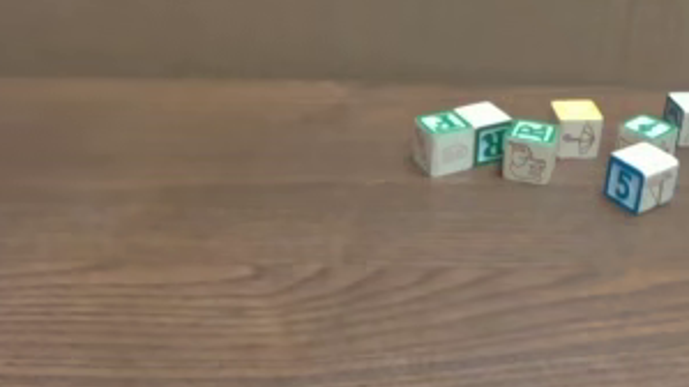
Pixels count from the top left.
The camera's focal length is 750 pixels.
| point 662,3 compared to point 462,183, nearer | point 462,183 |
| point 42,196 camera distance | 48 cm |
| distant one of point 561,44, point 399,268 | point 561,44 |
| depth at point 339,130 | 55 cm |
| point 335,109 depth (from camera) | 58 cm |
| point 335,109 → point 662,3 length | 28 cm |
